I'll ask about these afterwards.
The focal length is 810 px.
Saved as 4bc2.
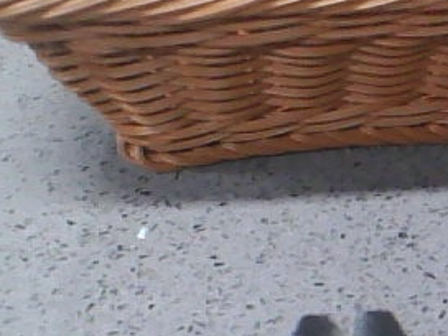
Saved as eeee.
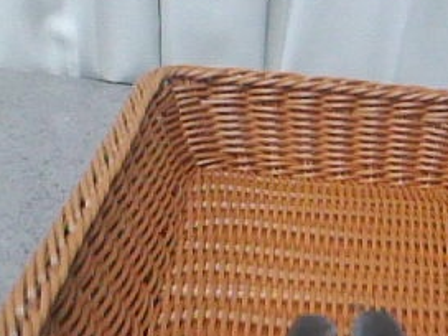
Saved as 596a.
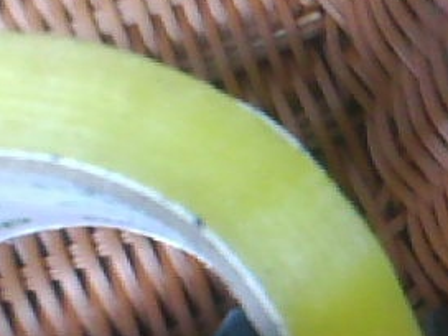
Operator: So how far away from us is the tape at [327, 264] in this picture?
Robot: approximately 9 cm
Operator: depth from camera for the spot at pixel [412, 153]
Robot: approximately 16 cm
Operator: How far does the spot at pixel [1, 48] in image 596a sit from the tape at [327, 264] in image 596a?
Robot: approximately 5 cm
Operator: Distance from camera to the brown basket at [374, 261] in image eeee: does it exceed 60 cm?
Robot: no
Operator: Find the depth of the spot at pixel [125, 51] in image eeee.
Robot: approximately 65 cm
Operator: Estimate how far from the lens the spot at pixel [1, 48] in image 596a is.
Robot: approximately 10 cm
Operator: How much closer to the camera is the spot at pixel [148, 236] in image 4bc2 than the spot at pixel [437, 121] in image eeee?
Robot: 28 cm
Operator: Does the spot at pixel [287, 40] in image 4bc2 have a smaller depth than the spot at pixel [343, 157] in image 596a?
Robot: no
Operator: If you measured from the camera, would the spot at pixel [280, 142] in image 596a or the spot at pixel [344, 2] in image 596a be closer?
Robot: the spot at pixel [280, 142] in image 596a
